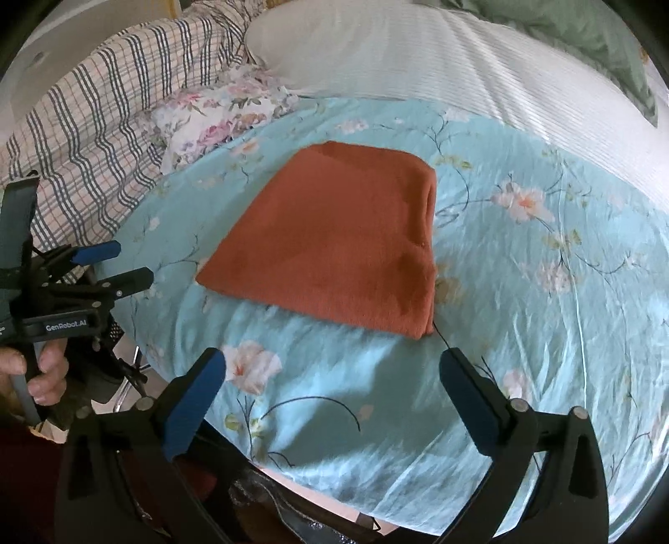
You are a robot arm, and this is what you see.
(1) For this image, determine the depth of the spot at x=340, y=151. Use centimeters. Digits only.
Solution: 37
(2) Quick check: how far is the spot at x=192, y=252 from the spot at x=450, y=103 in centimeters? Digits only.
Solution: 59
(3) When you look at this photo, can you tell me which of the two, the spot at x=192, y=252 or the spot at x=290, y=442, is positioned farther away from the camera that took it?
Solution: spot at x=192, y=252
